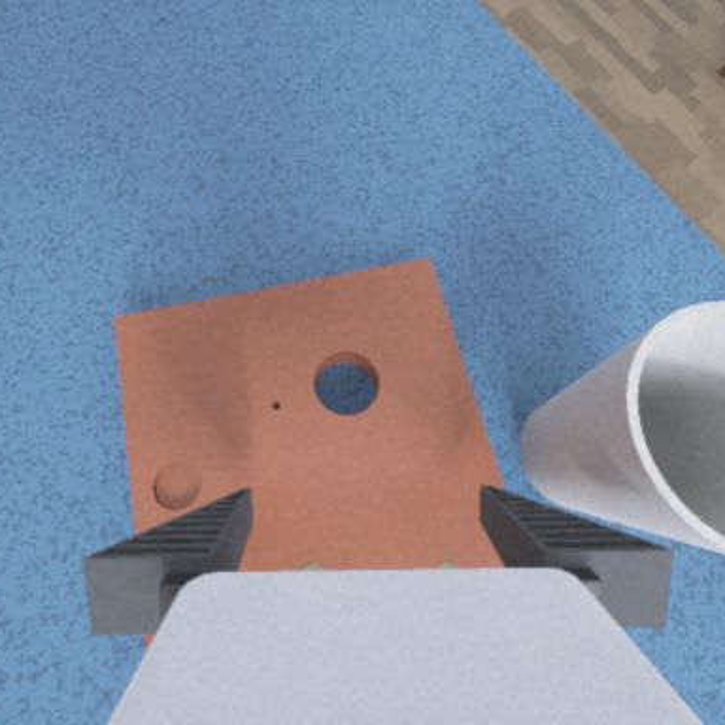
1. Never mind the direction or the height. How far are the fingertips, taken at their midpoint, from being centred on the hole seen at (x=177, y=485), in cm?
8
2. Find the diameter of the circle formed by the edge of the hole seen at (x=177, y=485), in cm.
2
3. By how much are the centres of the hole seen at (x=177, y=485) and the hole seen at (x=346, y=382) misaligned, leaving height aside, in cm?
9
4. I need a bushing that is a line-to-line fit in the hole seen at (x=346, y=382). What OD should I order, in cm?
3
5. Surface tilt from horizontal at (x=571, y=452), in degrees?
83
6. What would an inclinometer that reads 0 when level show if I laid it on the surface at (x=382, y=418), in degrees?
0
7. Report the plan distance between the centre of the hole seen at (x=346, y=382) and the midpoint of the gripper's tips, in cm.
5
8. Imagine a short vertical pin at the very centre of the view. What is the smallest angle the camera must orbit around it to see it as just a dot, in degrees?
18
